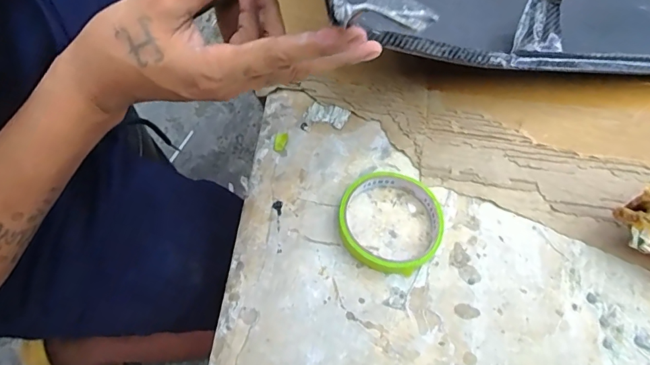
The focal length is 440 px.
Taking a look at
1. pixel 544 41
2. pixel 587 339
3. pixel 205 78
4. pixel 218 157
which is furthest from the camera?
pixel 218 157

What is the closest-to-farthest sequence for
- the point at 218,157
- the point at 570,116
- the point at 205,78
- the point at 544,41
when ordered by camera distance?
1. the point at 205,78
2. the point at 544,41
3. the point at 570,116
4. the point at 218,157

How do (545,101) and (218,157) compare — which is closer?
(545,101)

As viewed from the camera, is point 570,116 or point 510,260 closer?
point 510,260

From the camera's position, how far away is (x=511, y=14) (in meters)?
0.421

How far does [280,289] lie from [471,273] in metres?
0.161

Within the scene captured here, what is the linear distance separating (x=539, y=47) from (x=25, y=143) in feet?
1.324

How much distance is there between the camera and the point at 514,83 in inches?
17.79

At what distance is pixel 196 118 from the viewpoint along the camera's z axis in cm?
105.8

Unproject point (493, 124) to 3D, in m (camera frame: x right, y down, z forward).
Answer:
(0.165, -0.056, 0.427)

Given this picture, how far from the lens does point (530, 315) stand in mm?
355

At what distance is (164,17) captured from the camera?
0.243 metres

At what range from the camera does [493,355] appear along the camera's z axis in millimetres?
341

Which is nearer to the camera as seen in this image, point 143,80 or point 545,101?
point 143,80

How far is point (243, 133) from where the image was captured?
1043 millimetres

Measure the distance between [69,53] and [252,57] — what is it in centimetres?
10.7

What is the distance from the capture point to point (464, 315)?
35.4cm

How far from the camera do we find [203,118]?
1056 millimetres

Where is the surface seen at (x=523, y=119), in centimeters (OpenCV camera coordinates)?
(19.5, -6.2, 42.8)

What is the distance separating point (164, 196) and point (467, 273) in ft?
0.964

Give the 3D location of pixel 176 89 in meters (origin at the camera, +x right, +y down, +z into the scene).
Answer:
(-0.087, -0.054, 0.256)

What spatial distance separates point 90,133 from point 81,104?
21mm

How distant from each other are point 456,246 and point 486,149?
103mm
